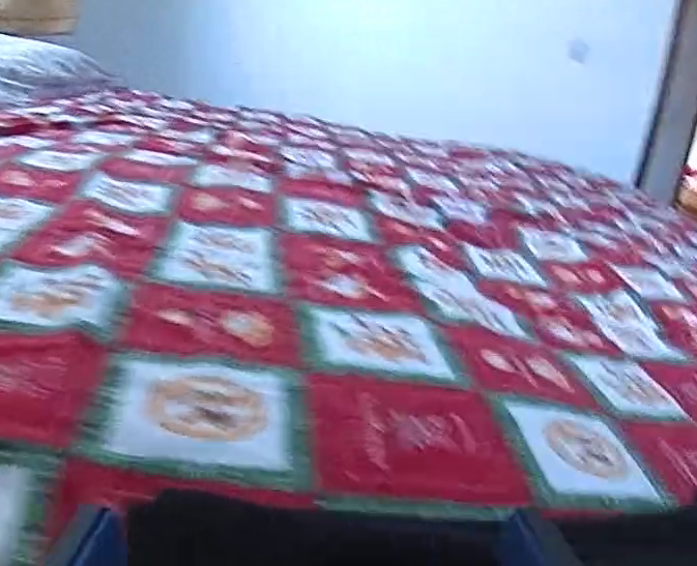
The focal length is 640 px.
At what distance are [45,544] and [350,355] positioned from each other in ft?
0.664

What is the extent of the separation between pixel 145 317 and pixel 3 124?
1.960 feet

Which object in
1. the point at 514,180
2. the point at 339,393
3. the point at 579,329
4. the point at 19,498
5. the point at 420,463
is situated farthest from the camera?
the point at 514,180

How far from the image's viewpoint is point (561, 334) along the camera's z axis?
48.8 cm

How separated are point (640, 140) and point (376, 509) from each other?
9.108 ft

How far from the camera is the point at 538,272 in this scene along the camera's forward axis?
2.093 feet

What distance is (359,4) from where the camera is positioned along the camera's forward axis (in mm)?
2265

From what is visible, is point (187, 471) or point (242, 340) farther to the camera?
point (242, 340)

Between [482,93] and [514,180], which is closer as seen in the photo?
[514,180]

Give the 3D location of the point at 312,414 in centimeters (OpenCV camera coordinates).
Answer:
(-1.6, 5.9, 28.2)

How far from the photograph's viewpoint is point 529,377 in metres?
0.379

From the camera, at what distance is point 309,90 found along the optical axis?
2355mm

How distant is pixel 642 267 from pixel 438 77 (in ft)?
6.035

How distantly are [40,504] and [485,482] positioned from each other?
18.1cm

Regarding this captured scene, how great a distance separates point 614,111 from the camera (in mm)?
2517

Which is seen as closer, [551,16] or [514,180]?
[514,180]

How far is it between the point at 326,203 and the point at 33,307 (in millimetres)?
378

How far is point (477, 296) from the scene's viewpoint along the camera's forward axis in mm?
513

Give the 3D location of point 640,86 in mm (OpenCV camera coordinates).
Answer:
(1279, -883, 2484)

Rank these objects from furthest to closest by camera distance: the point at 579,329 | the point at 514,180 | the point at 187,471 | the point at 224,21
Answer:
the point at 224,21
the point at 514,180
the point at 579,329
the point at 187,471

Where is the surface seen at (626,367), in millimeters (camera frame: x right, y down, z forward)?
(214, 61, 452)

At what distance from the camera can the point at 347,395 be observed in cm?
30.4

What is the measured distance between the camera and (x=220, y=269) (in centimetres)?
43.5
